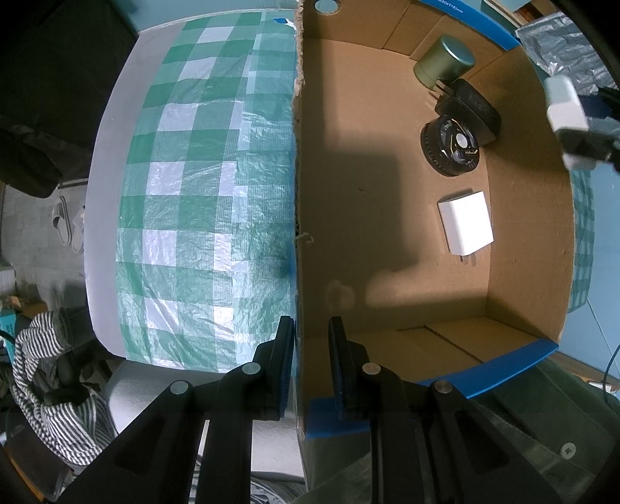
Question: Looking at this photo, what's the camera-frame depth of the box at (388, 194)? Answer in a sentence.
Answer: The z-distance from the camera to the box at (388, 194) is 18.8 centimetres.

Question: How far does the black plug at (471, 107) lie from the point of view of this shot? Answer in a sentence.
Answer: Relative to the camera, the black plug at (471, 107) sits at a depth of 14.8 centimetres.

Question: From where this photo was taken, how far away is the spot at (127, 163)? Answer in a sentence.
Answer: The distance between the lens and the spot at (127, 163) is 15.9 centimetres.

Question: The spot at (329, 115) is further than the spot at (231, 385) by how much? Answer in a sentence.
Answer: The camera's distance to the spot at (329, 115) is greater than its distance to the spot at (231, 385) by 10.8 centimetres.

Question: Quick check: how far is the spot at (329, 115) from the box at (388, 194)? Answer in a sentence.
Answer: Going straight from the spot at (329, 115) to the box at (388, 194) covers 8.5 centimetres.

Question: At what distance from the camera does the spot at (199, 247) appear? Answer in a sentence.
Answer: Seen from the camera, the spot at (199, 247) lies at a depth of 17.6 centimetres.

